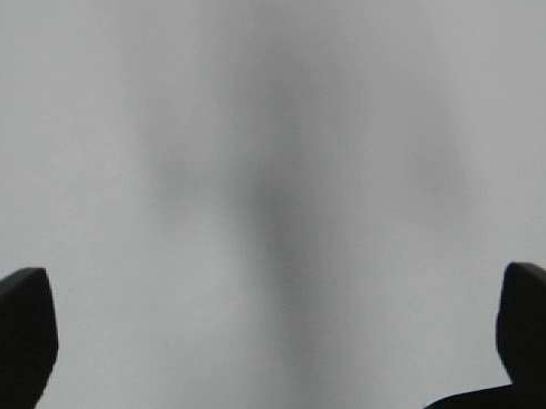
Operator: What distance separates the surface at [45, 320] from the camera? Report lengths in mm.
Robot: 118mm
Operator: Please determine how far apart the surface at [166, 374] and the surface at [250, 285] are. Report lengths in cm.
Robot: 6.5cm
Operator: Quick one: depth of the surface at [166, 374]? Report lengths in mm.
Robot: 302mm
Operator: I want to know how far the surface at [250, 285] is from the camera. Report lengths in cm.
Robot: 29.5cm
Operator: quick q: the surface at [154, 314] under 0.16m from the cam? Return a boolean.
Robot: false
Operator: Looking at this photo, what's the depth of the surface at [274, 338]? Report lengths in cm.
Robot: 30.0cm
